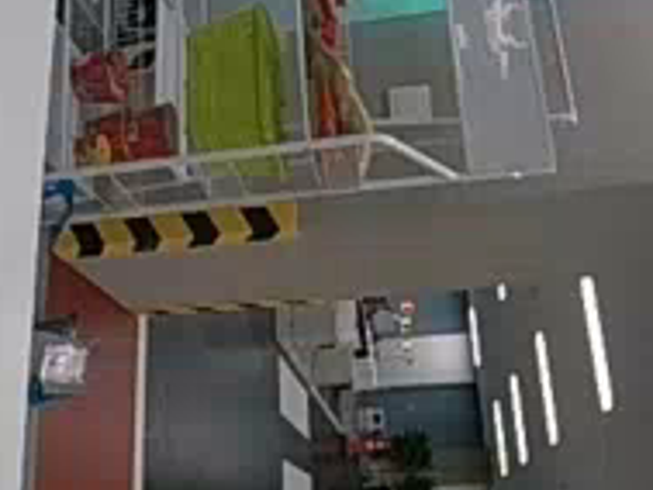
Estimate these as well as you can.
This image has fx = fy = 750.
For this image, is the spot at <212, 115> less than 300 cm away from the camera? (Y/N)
Y
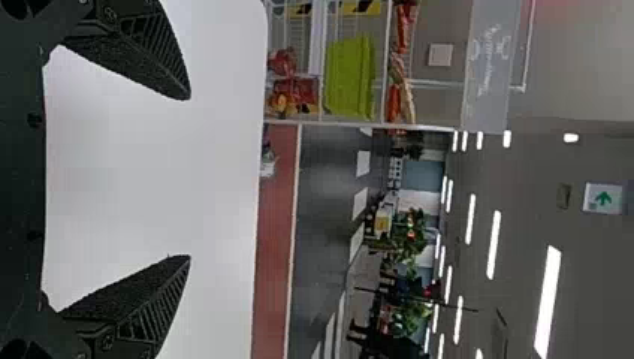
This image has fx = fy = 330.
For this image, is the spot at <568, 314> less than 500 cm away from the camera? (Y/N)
Y
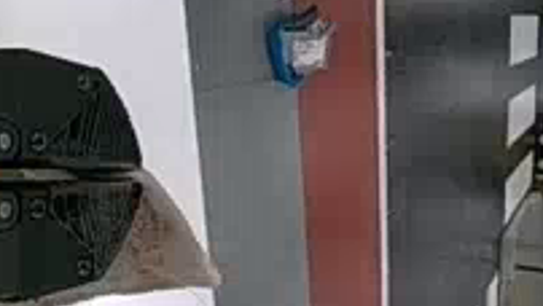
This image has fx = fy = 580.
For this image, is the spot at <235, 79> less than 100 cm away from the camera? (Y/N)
N
